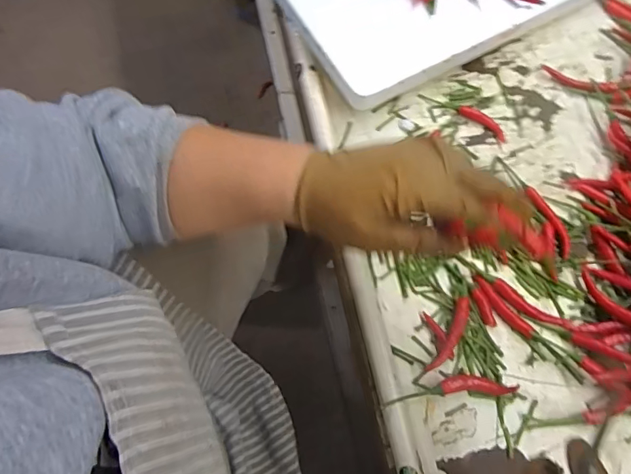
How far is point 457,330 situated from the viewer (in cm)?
40.6

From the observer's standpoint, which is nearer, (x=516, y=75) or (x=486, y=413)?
(x=486, y=413)

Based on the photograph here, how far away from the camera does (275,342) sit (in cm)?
122.7

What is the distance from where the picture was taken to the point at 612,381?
15.19 inches

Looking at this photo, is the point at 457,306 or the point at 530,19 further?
the point at 530,19

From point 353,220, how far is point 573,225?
27.0 cm

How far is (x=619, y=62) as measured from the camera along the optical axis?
0.517m

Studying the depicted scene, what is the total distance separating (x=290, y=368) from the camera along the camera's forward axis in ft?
3.913

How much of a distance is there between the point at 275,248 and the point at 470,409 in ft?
0.837

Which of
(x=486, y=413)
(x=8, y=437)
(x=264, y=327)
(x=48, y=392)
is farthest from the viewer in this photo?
(x=264, y=327)

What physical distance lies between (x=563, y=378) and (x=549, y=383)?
0.012 m

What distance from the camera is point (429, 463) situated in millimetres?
385

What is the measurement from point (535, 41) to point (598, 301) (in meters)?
0.288

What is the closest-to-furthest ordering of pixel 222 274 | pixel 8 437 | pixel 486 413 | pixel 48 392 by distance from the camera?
pixel 8 437
pixel 48 392
pixel 486 413
pixel 222 274

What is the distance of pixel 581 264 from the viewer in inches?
17.18

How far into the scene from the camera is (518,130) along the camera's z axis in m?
0.490

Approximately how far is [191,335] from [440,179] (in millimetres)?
294

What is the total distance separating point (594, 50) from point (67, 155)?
0.529 m

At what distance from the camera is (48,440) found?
0.199m

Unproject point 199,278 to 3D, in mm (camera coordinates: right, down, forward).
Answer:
(-110, 40, 464)

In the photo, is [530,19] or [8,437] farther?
[530,19]

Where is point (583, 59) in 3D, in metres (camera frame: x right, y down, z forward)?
(0.287, -0.190, 0.520)

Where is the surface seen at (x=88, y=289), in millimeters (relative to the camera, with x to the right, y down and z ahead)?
(-135, 31, 289)
